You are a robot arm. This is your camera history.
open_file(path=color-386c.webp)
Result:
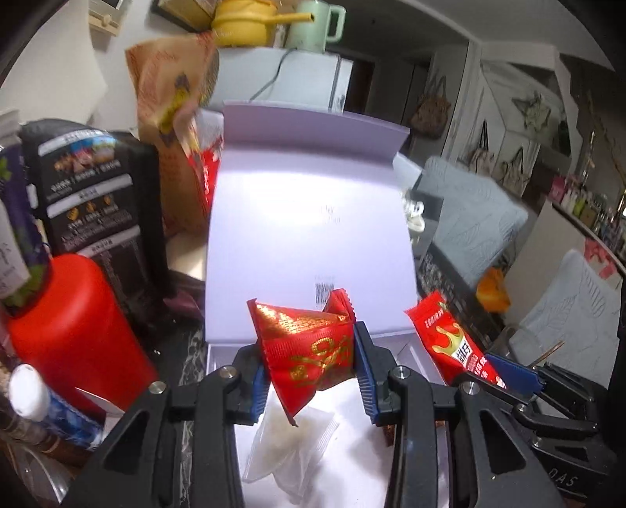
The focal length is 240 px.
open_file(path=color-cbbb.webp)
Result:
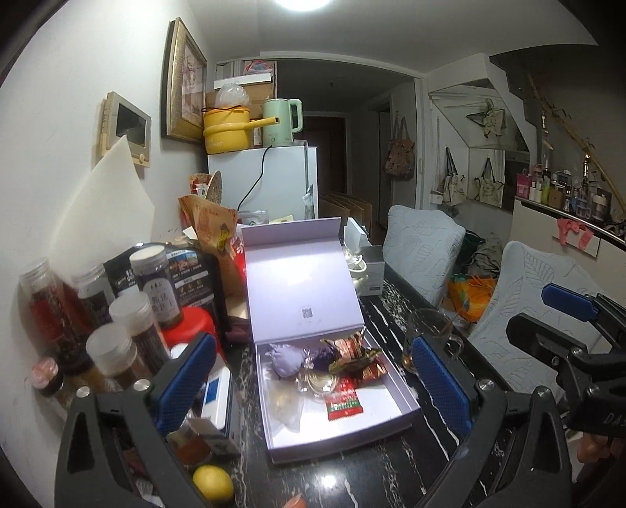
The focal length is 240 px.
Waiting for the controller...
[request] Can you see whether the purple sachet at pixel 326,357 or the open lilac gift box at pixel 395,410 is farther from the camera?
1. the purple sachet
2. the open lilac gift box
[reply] 1. the purple sachet
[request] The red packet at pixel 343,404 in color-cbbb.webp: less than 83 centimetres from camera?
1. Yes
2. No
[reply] 1. Yes
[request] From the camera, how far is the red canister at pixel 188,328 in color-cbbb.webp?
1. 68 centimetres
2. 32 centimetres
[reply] 2. 32 centimetres
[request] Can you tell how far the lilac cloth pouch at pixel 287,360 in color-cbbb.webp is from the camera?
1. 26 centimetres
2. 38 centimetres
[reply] 2. 38 centimetres
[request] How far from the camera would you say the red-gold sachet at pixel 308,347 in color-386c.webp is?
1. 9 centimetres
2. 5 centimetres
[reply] 1. 9 centimetres
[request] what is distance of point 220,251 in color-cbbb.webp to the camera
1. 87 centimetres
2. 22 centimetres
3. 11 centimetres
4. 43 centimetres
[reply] 4. 43 centimetres
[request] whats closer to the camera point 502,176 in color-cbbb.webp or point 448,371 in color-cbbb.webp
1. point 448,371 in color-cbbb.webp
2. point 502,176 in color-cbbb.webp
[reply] 1. point 448,371 in color-cbbb.webp
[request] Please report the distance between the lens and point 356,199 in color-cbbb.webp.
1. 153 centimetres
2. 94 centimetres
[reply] 1. 153 centimetres
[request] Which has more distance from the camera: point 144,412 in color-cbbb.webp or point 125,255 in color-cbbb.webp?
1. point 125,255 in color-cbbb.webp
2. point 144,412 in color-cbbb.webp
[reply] 1. point 125,255 in color-cbbb.webp
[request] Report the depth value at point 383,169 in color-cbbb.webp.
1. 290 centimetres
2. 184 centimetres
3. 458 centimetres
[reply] 1. 290 centimetres
